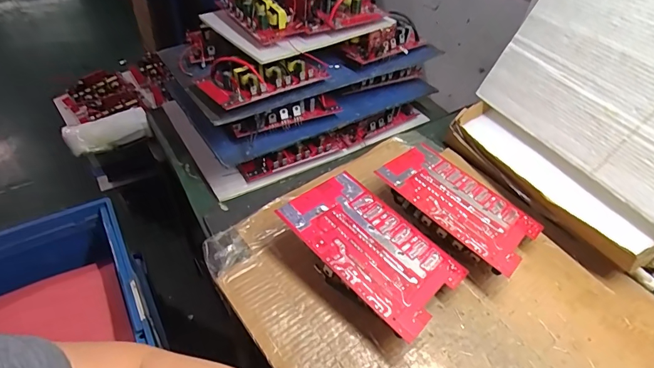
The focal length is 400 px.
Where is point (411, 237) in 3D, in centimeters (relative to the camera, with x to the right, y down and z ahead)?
(10.2, 6.5, 48.1)

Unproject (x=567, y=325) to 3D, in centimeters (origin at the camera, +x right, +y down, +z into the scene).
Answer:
(27.3, 16.0, 45.2)

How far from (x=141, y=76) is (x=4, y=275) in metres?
0.728

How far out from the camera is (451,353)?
0.419 meters

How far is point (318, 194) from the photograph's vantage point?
1.580 feet

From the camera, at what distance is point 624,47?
48.6cm

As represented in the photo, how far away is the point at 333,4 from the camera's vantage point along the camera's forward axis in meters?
0.672

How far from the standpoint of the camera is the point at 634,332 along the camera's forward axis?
1.477 feet

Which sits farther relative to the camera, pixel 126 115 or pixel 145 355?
pixel 126 115

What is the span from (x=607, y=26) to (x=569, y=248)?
0.936 feet

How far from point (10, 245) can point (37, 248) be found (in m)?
0.040

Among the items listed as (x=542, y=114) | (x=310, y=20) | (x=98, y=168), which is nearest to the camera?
(x=542, y=114)

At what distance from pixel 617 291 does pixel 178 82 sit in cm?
70.7

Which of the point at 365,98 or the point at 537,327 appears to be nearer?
the point at 537,327

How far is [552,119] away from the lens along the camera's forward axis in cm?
56.0

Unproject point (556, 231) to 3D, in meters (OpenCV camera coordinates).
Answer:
(0.310, 0.064, 0.538)

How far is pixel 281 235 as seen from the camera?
49.7 centimetres

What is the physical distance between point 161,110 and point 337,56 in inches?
15.04

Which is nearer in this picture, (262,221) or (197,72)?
(262,221)

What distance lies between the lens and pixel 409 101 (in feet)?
2.647

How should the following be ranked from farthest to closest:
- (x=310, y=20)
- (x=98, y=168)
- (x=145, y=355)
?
(x=98, y=168) → (x=310, y=20) → (x=145, y=355)

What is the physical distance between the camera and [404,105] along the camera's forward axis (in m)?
0.820

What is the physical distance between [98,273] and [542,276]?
2.426ft
